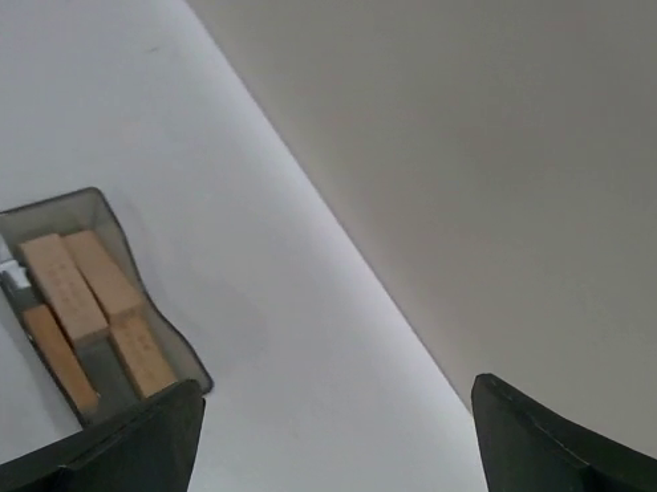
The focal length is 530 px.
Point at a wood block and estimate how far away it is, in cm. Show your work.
Location: (56, 275)
Edges: (36, 238), (93, 340)
Span in pixels = √((93 − 36)² + (340 − 238)²) = 117 px
Real span ≈ 8.0 cm
Depth = focal length × real span / span in pixels = 530 × 8.0 / 117 = 36.2 cm
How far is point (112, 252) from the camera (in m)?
0.395
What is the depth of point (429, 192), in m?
0.418
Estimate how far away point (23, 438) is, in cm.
33.9
